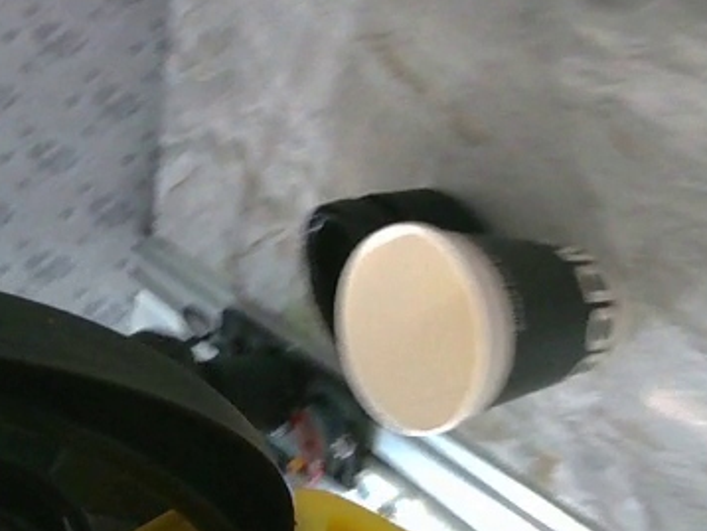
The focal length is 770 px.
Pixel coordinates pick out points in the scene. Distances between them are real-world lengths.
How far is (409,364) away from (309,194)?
10.17 inches

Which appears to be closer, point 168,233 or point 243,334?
point 243,334

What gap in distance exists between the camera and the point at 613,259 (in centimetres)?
37.9

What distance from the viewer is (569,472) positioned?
15.96 inches

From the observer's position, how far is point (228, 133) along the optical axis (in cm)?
65.6

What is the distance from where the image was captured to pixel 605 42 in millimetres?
374

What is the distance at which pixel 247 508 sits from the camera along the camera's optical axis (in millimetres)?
77

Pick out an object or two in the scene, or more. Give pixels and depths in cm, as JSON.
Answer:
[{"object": "takeout coffee cup", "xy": [415, 328], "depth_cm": 33.1}]

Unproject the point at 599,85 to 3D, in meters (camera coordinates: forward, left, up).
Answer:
(0.378, -0.114, 0.085)

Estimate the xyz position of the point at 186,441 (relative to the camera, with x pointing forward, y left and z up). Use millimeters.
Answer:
(71, 16, -16)

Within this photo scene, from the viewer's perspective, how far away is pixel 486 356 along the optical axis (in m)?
0.30

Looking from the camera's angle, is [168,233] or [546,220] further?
[168,233]

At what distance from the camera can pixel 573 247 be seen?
39.4 centimetres

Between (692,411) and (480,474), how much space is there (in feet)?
0.44

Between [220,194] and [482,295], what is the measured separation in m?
0.41

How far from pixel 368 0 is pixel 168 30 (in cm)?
35.5

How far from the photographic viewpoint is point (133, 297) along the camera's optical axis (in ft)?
2.77

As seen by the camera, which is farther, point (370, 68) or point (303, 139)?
point (303, 139)
